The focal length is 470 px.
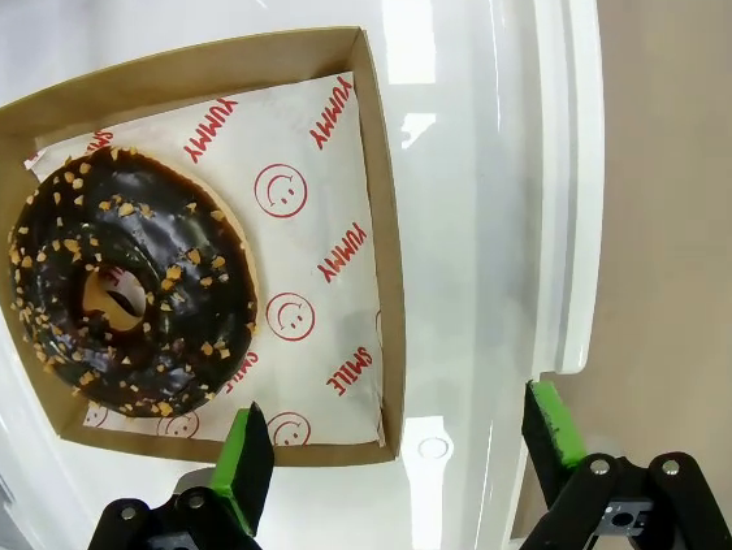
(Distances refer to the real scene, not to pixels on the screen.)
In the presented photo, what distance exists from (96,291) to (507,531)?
0.645 ft

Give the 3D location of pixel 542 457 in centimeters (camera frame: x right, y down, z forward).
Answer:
(4.8, 4.9, 11.5)

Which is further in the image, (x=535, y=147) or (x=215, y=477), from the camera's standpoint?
(x=535, y=147)

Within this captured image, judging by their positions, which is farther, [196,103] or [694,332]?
[694,332]

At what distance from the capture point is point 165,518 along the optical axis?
92 millimetres

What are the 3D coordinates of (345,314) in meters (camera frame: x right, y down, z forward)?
(-0.007, 0.013, 0.160)

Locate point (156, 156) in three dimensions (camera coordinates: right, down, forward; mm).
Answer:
(-69, -39, 142)

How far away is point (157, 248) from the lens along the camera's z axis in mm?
128

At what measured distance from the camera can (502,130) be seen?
0.446 feet

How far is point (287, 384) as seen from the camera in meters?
0.169

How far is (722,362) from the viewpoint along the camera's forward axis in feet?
0.580

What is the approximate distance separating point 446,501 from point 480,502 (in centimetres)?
1.5

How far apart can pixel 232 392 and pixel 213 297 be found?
0.054 meters

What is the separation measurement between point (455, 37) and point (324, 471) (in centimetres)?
17.5

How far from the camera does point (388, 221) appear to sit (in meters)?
0.136

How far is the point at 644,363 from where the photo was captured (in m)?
0.177

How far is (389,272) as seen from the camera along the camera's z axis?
14.2cm

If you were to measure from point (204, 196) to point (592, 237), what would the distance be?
4.58 inches

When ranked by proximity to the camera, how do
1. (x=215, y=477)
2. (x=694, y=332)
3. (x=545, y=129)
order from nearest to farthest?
1. (x=215, y=477)
2. (x=545, y=129)
3. (x=694, y=332)

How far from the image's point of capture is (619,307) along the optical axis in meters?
0.167

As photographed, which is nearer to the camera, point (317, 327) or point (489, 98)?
point (489, 98)

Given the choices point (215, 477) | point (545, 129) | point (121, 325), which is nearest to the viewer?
point (215, 477)

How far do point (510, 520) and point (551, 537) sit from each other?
12.7cm
